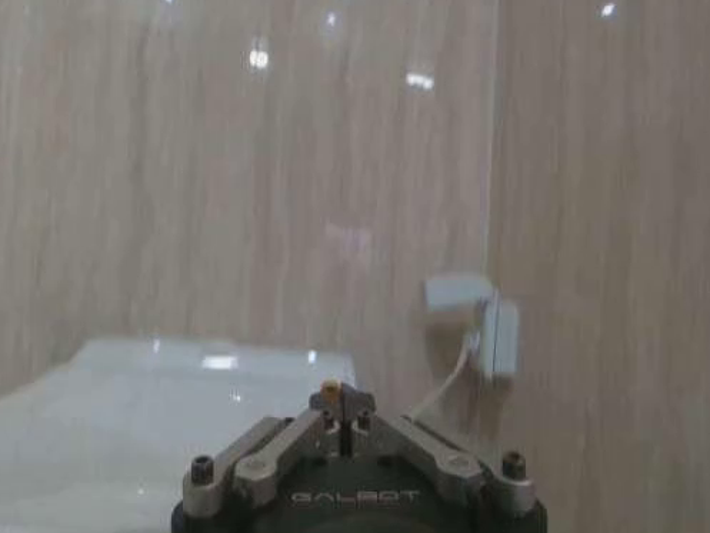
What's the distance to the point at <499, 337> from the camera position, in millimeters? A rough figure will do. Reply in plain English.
The camera is separated from the point at <499, 337> by 774 mm.
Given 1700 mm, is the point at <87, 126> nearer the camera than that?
yes
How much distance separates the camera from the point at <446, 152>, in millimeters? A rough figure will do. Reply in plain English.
From where the picture was taken, the point at <446, 152> is about 831 mm away.
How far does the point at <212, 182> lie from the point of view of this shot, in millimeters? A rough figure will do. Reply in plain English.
In camera coordinates, the point at <212, 182> has a depth of 783 mm.
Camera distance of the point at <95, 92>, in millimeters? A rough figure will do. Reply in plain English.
In camera coordinates, the point at <95, 92> has a depth of 784 mm.
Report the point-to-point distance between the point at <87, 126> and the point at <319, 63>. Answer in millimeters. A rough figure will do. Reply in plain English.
The distance separating the point at <87, 126> and the point at <319, 63> is roughly 418 mm.
